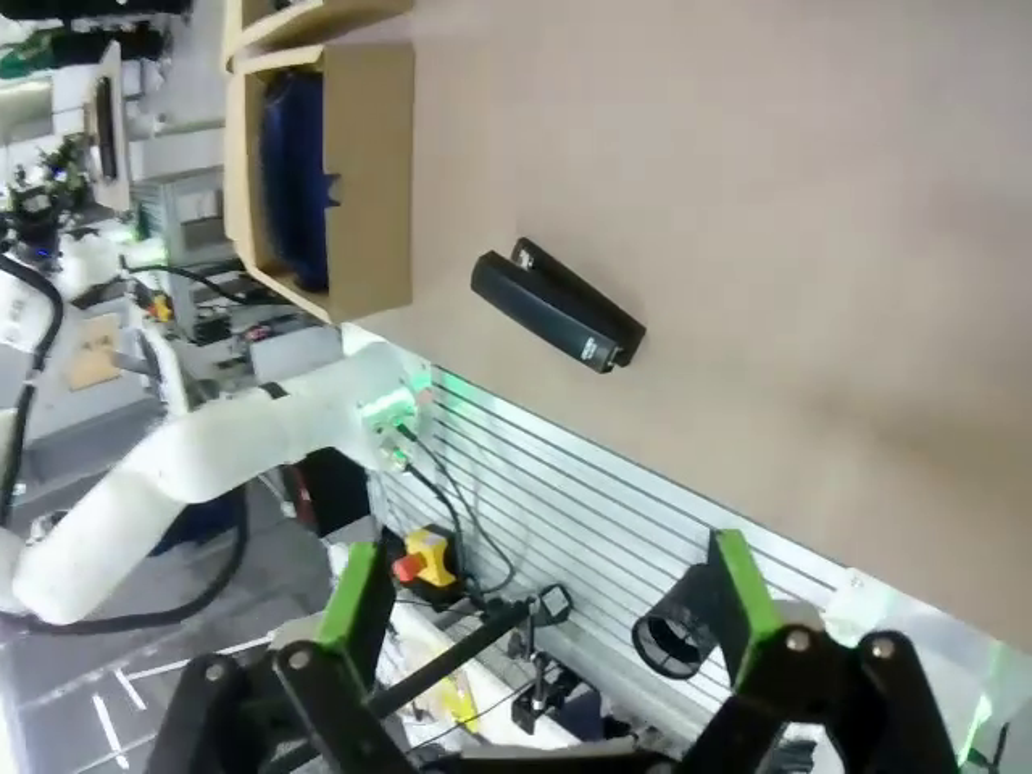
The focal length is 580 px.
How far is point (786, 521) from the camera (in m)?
0.332
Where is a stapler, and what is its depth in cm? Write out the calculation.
Location: (557, 307)
Opposite edges: (484, 253), (631, 358)
Size in pixels = sqrt((631 - 484)^2 + (358 - 253)^2) = 181 px
Real size: about 11.9 cm
Depth = focal length * real size / size in pixels = 580 * 11.9 / 181 = 38.1 cm
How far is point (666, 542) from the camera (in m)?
0.599
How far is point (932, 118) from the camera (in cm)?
20.0
